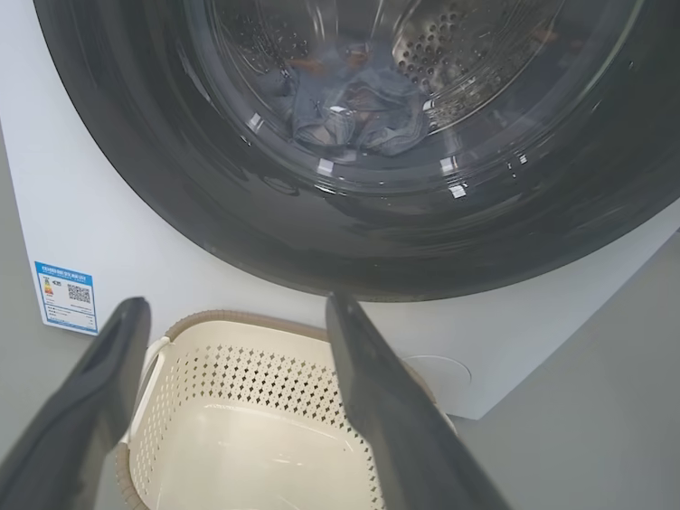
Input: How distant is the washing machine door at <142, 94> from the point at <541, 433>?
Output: 640 mm
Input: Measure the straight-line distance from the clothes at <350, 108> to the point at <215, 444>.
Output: 390 mm
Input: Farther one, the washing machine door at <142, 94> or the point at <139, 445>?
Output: The point at <139, 445>
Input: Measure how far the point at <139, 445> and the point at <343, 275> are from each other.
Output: 231 mm
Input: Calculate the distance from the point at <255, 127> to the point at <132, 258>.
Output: 188 mm
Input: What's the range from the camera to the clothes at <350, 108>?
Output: 405 mm
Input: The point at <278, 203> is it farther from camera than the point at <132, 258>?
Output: No
